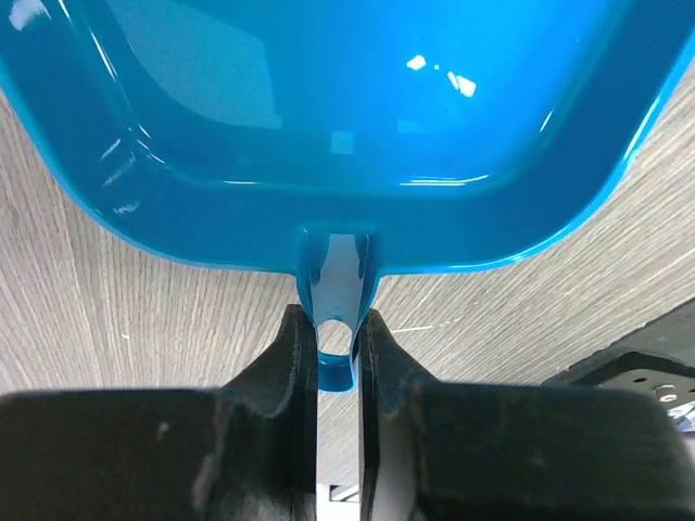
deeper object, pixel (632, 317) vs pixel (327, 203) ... Pixel (632, 317).
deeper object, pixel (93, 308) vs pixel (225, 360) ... Pixel (225, 360).
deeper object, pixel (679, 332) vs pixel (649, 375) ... Pixel (649, 375).
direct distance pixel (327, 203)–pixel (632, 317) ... 15.3 cm.
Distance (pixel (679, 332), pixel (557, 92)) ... 15.9 cm.
